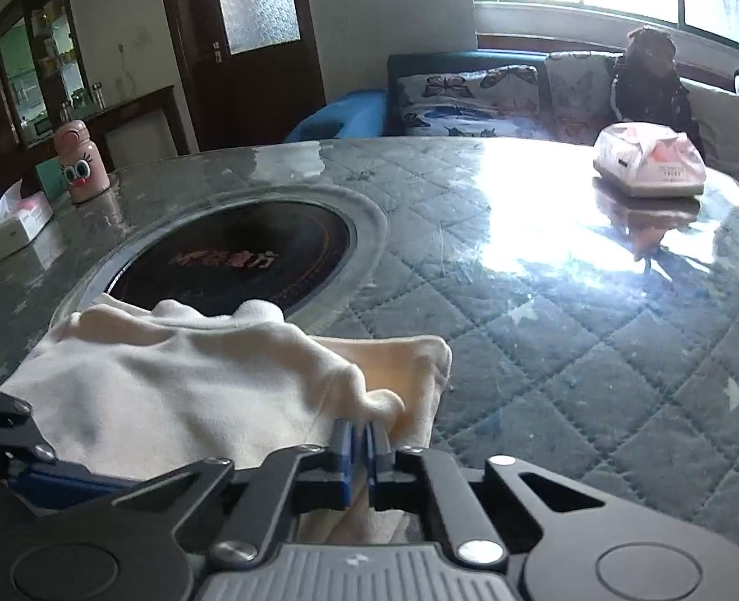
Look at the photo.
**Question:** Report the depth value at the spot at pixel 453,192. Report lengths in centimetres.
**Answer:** 39.1 cm from the camera.

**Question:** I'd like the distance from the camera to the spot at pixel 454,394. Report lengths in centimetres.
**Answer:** The depth is 19.6 cm.

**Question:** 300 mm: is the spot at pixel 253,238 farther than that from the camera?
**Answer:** Yes

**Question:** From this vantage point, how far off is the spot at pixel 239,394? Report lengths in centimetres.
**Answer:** I'd say 18.0 cm.

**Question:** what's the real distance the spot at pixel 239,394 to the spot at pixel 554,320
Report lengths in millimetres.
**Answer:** Best guess: 178 mm.

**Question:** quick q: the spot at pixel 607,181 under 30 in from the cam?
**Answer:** Yes

